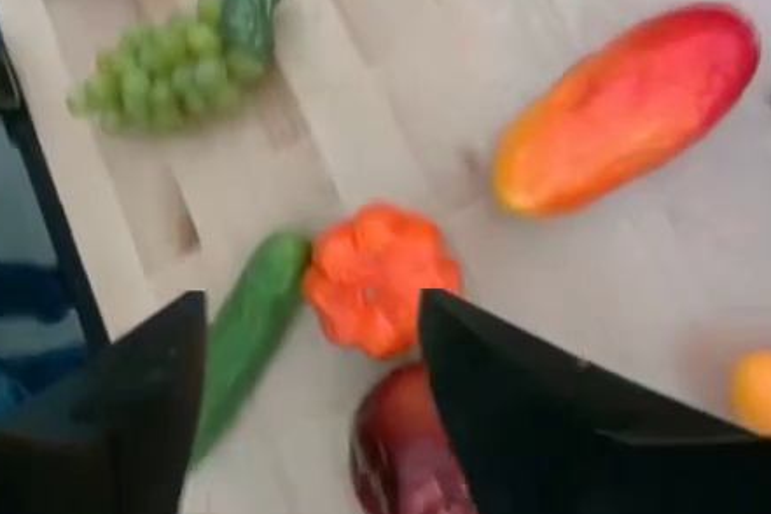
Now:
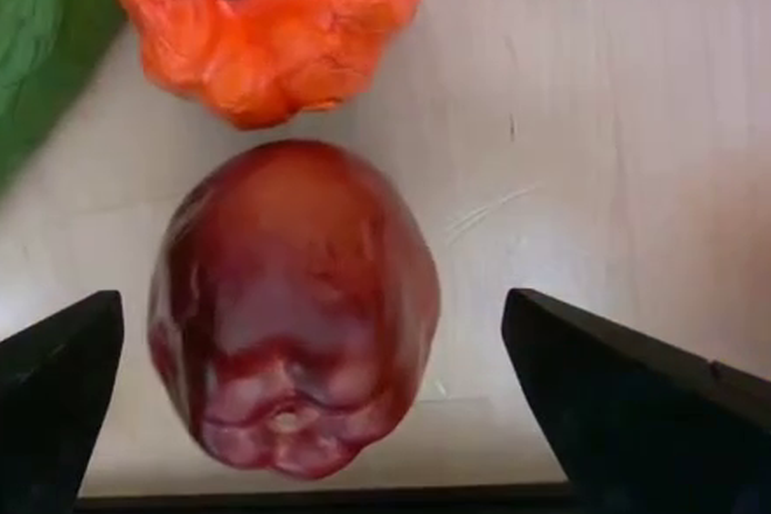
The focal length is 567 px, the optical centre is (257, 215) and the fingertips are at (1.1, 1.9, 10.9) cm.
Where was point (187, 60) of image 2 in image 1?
[351, 332]
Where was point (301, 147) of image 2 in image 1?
[417, 367]
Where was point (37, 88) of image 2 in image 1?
[259, 353]
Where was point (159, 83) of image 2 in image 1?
[337, 345]
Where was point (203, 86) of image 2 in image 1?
[361, 344]
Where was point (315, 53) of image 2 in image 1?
[412, 319]
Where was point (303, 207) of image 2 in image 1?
[426, 399]
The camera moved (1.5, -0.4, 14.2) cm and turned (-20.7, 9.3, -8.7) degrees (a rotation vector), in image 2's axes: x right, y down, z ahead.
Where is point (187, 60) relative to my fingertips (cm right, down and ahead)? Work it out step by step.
Match in image 1: (351, 332)
Lens distortion: small
Corrected for the turn = (351, 332) rotated by (20.7, -9.3, 8.7) degrees = (254, 131)
Disparity in y = 131 - 60 = 71 px
Pixels from centre = 131 - 215 = -84 px
Depth = (focal length · move down - pixels from centre · move ahead) / disparity = (567 · (-0.4) - (-84) · 14.2) / 71 = (-226.8 - (-1192.8)) / 71 = 966 / 71 = 13.6 cm
Right of the camera = (x - centre x) · depth / focal length = (187 - 257) · 13.6 / 567 = -1.7 cm
Down from the camera = (y - centre y) · depth / focal length = (60 - 215) · 13.6 / 567 = -3.7 cm
From the fingertips = (right, down, depth) - fingertips = (-1.7, -3.7, 13.6) - (1.1, 1.9, 10.9) = (-2.8, -5.6, 2.7) cm
Between the fingers? no
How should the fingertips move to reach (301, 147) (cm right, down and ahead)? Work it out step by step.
Match in image 1: (417, 367)
Lens distortion: small, but there's too little parallax to triangulate reliably
Estimated depth ≈ 13.5 cm
Right of the camera = (x - centre x) · depth / focal length = (301 - 257) · 13.5 / 567 = 1.0 cm
Down from the camera = (y - centre y) · depth / focal length = (147 - 215) · 13.5 / 567 = -1.6 cm
From the fingertips = (right, down, depth) - fingertips = (1.0, -1.6, 13.5) - (1.1, 1.9, 10.9) = (-0.1, -3.5, 2.6) cm
Between the fingers? no
